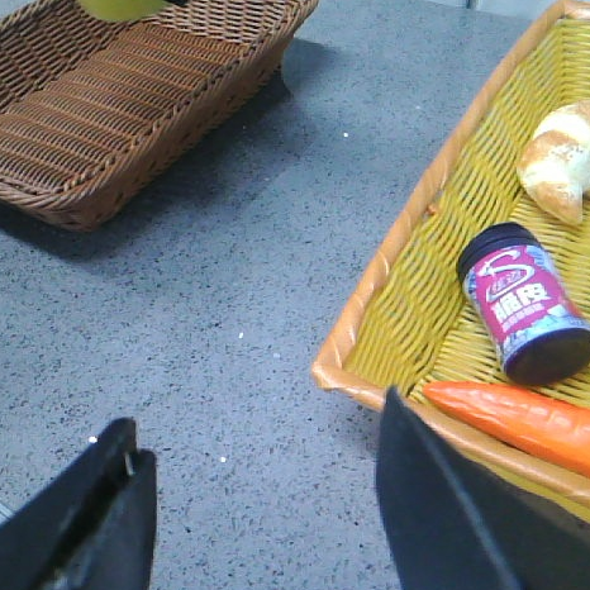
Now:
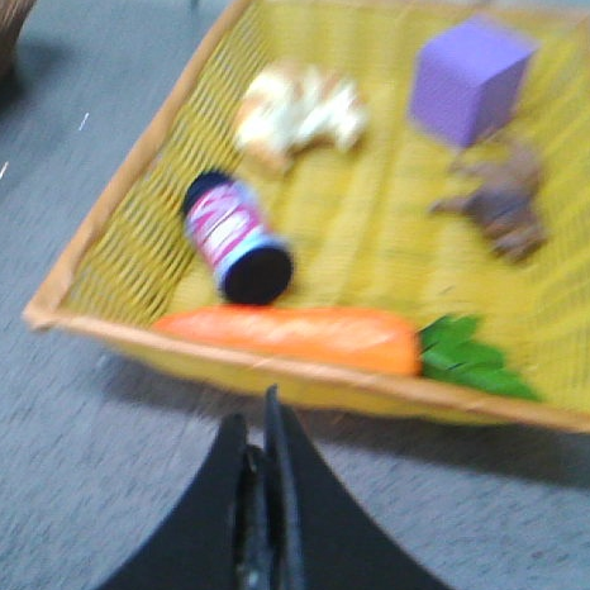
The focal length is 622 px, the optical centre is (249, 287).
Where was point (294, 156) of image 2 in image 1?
[587, 201]
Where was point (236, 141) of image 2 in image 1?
[517, 178]
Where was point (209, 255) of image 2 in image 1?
[496, 323]
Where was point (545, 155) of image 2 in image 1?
out of view
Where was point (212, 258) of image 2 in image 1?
[499, 328]
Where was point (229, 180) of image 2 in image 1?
[521, 236]
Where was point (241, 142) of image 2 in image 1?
[527, 182]
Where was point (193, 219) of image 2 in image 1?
[476, 275]
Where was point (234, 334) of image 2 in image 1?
[519, 422]
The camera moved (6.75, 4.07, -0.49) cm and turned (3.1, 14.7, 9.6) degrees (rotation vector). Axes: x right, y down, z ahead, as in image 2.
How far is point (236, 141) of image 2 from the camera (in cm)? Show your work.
Match in image 1: (517, 178)
Lens distortion: small
With the camera's turn undone = (517, 178) rotated by (-3.1, -14.7, -9.6) degrees = (325, 192)
Parallax in x = 325 - 236 = 89 px
Pixels from centre = 325 - 249 = 76 px
Depth = (focal length × move right - pixels from centre × move ahead) / parallax = (622 × 6.75 - 76 × (-0.49)) / 89 = (4198.5 - (-37.24)) / 89 = 4235.74 / 89 = 47.6 cm
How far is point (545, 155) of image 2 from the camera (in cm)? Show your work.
Match in image 1: out of view, so can't triangulate
Depth ≈ 45.6 cm
